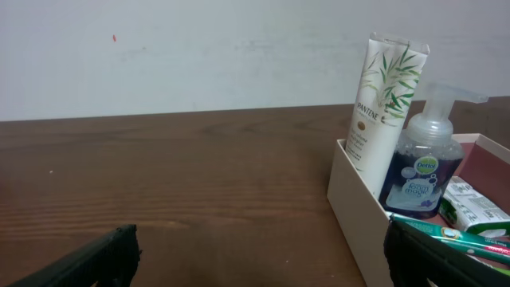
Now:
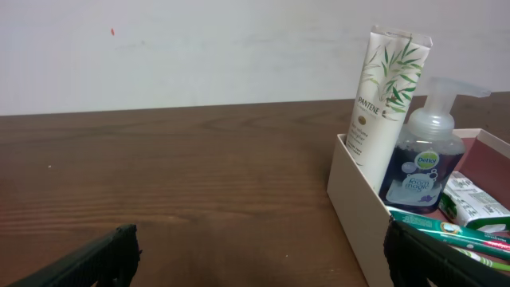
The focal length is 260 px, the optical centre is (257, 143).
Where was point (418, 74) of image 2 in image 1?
[416, 80]
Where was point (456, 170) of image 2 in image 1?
[455, 175]
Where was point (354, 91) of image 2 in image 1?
[353, 96]
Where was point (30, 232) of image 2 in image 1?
[31, 237]
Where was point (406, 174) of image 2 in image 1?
[406, 179]
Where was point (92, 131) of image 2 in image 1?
[93, 137]
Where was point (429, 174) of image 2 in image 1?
[428, 179]
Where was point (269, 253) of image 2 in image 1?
[270, 258]
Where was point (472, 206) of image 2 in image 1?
[472, 211]
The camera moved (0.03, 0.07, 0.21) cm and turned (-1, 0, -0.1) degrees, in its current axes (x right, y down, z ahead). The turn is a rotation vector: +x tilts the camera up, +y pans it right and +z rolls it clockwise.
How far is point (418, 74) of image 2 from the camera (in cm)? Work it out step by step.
Match in image 1: (416, 80)
Lens distortion: small
With the camera's turn undone = (416, 80) rotated by (1, 0, 0.1) degrees = (417, 75)
Shift in x = 417 - 418 = -1 px, too small to triangulate
Estimated depth ~ 21.3 cm
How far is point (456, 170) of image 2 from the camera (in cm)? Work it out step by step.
Match in image 1: (455, 175)
Lens distortion: small
With the camera's turn undone = (455, 175) rotated by (1, 0, 0.1) degrees = (455, 171)
Shift in x = 455 - 456 = -1 px, too small to triangulate
Estimated depth ~ 35.3 cm
